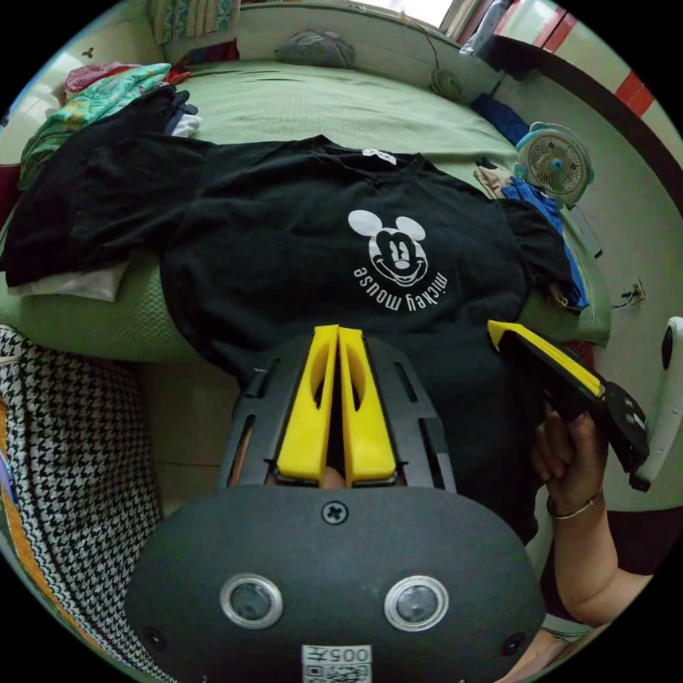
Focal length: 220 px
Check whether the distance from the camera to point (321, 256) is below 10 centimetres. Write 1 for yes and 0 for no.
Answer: 0
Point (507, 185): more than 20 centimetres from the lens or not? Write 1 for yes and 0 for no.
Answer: 1
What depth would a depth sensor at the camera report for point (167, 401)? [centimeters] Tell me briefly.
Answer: It's about 53.3 centimetres away.
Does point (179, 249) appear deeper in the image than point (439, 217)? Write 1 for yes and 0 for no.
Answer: 0
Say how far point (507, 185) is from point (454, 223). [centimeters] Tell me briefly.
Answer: I'd say 24.8 centimetres.
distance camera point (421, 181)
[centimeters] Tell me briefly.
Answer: Around 32.6 centimetres.
